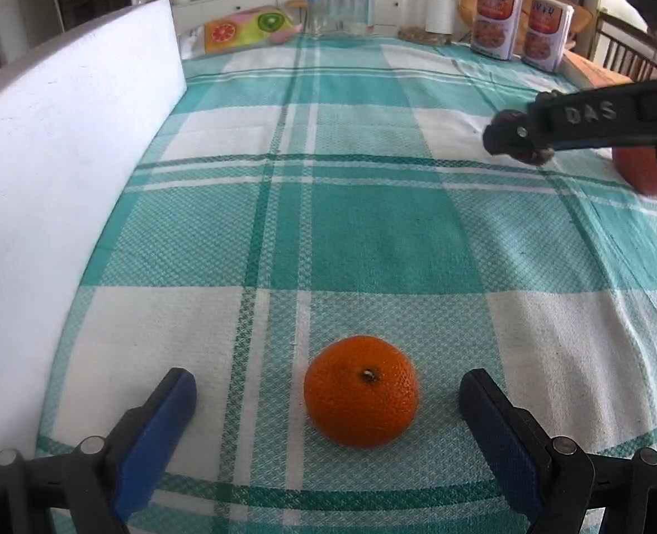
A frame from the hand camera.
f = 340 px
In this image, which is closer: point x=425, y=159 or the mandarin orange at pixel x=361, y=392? mandarin orange at pixel x=361, y=392
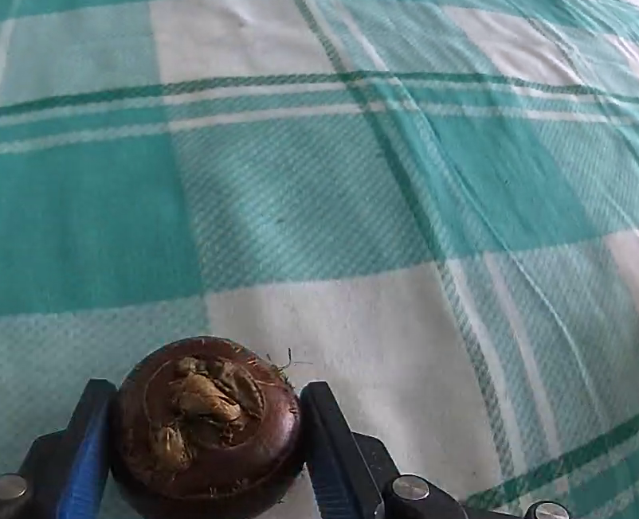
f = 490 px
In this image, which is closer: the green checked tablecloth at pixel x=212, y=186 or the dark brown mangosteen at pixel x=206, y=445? dark brown mangosteen
